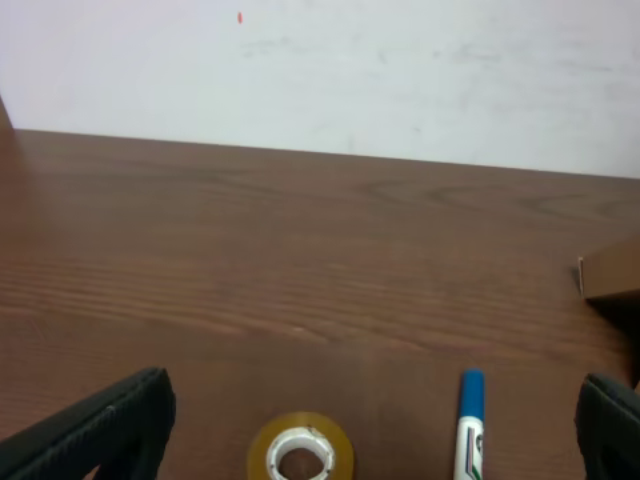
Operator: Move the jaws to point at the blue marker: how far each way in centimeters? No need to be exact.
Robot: Right by 6 cm, down by 13 cm.
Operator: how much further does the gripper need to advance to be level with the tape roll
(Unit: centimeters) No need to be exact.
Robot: 10 cm.
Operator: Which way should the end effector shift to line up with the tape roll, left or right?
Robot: Left.
